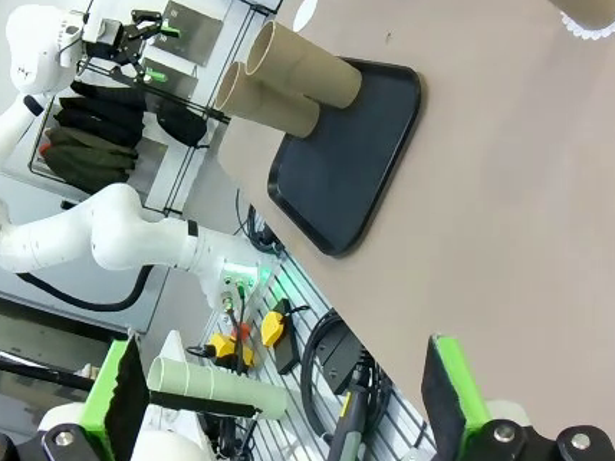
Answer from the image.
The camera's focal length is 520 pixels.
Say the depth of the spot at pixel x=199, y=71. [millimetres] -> 4321 millimetres.
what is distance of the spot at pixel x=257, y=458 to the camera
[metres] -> 0.972 metres.
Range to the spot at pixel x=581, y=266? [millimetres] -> 369 millimetres.
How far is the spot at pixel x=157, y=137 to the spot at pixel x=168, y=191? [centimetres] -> 53.0 centimetres.
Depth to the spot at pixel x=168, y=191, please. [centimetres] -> 468.1 centimetres.
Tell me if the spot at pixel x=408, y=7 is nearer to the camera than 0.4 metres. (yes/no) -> No.
